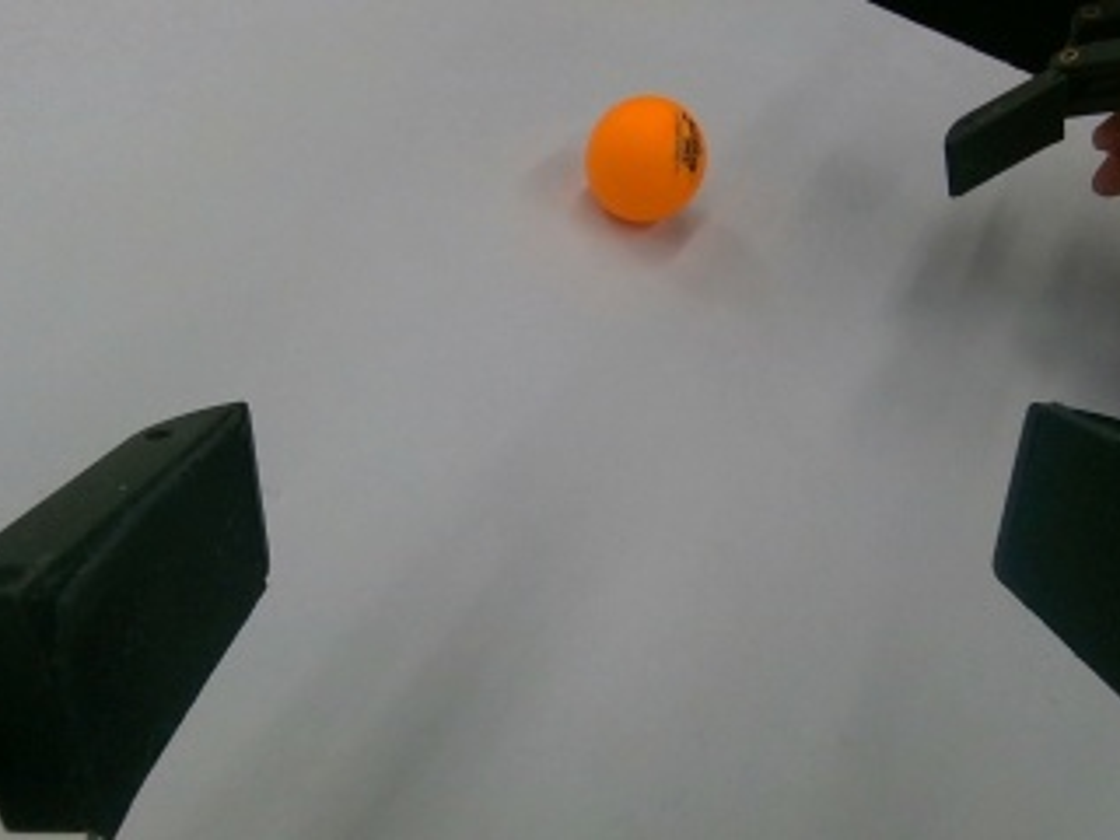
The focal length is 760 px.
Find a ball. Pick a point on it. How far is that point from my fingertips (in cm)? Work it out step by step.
Where the fingertips would meet: pixel (618, 463), depth ≈ 11.2 cm
Ball: pixel (649, 159), depth ≈ 23.7 cm
Forward = object depth - fingertip depth = 23.7 - 11.2 = 12.5 cm
Right of the fingertips ≈ 2.2 cm
Down from the fingertips ≈ -8.8 cm
Distance = √(forward² + right² + down²) = √(12.5² + 2.2² + (-8.8)²) = 15.4 cm
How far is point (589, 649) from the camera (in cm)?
17.5
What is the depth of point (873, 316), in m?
0.26
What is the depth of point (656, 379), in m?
0.23
